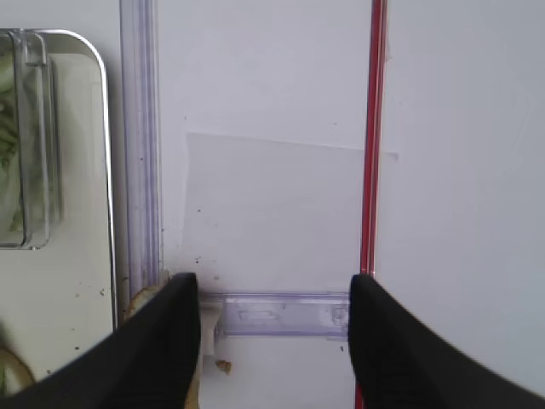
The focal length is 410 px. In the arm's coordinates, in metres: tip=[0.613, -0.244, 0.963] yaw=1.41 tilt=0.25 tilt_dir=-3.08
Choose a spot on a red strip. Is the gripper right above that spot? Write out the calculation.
Red strip: pixel (377, 47)
Spot straight below the gripper: (287, 199)
Offset right in the picture ~ 0.063 m
Offset up in the picture ~ 0.111 m
Picture right, in the arm's axes = (cos(yaw), sin(yaw)) = (cos(1.41), sin(1.41)) = (0.160, 0.987)
Picture up, in the arm's axes = (-sin(yaw), cos(yaw)) = (-0.987, 0.160)
Move = offset right * picture right + offset up * picture up = 0.063 * (0.160, 0.987) + 0.111 * (-0.987, 0.160) = (-0.099, 0.080) m
Target = tip + move = (0.613, -0.244) + (-0.099, 0.080) = (0.514, -0.164) m
Distance to move = sqrt((-0.099)**2 + 0.080**2) = 0.127 m
Lined up (within 0.02 m)? 0.127 >= 0.02, so no
